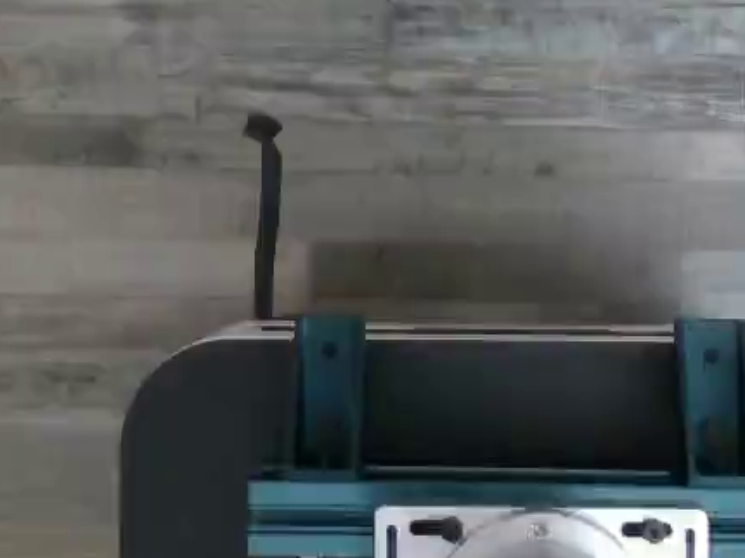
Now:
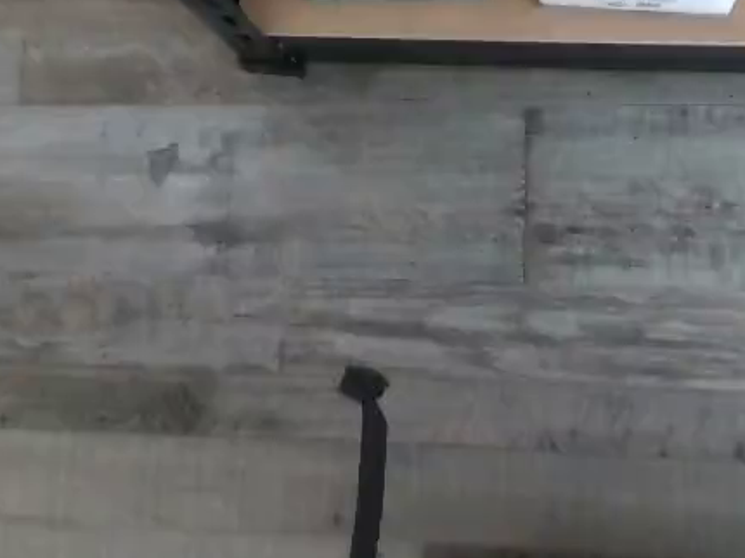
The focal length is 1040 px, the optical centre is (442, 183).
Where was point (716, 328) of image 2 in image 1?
[527, 81]
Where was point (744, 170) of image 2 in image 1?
out of view
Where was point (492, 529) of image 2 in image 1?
[362, 230]
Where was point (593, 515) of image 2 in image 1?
[435, 217]
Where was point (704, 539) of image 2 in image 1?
[514, 231]
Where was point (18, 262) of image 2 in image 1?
out of view
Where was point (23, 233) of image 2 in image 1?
out of view
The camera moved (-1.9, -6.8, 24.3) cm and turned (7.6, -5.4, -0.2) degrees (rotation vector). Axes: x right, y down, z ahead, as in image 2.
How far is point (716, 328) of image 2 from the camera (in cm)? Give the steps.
Same point in image 1: (527, 81)
Lens distortion: small
Without the rotation = (527, 81) rotated by (-7.6, 5.4, 0.2) degrees = (626, 219)
Parallax in y = 219 - 328 = -109 px
Pixels from centre = 219 - 183 = 36 px
Depth = (focal length × move down - pixels from centre × move ahead) / parallax = (1040 × (-6.8) - 36 × 24.3) / (-109) = (-7072 - 874.8) / (-109) = -7946.8 / (-109) = 72.9 cm
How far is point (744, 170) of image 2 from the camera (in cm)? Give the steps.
Same point in image 1: out of view, so can't triangulate
Depth ≈ 74.9 cm
